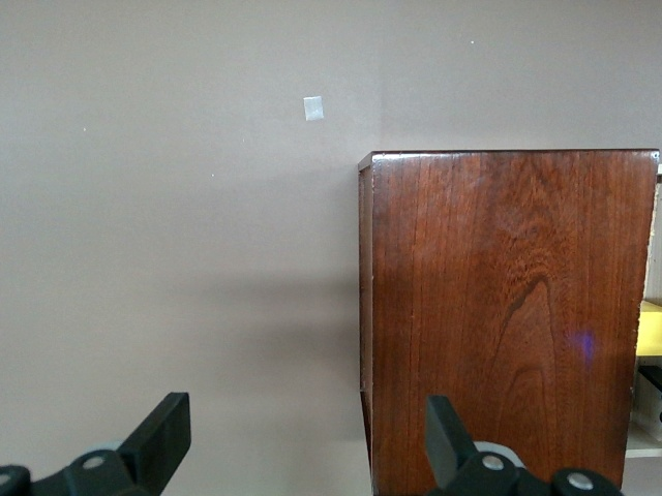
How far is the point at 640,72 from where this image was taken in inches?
21.28

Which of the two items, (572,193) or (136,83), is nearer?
(572,193)

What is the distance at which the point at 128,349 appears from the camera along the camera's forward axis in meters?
0.595

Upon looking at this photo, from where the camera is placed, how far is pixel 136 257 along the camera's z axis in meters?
0.573

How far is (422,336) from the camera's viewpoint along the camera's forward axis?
0.378 metres

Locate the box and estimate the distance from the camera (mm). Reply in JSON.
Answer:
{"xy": [506, 311], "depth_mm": 375}

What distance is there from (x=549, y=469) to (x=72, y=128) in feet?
2.328

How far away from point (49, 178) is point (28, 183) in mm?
30

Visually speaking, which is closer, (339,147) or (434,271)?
(434,271)

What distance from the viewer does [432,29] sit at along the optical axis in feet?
1.734

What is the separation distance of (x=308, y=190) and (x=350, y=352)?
24.7cm

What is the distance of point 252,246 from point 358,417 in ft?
1.012

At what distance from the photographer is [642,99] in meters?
0.546

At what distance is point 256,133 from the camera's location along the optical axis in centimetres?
54.7

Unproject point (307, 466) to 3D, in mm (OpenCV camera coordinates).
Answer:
(-42, 338, 629)

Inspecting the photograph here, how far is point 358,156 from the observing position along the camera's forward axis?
1.818 feet

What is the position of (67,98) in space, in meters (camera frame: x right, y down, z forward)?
(-0.360, -0.208, 0.537)
